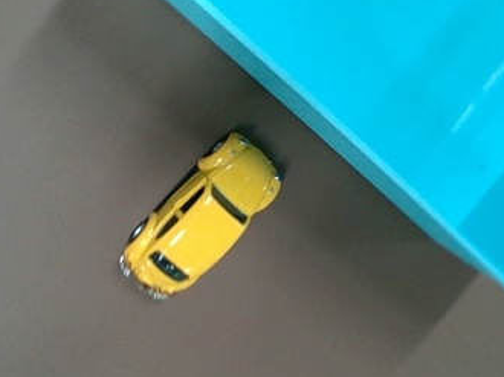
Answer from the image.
Question: Would the car go between two walls 1 inch apart? Write 1 for yes and 0 for no.
Answer: 0

Question: Compute the real length of the car.
Answer: 4.3 inches

Question: How far does the camera sit from the car?
Answer: 13.7 inches

Question: distance the turquoise plastic bin seen at (x=477, y=16) and the car seen at (x=232, y=183)
Answer: 7.9 inches

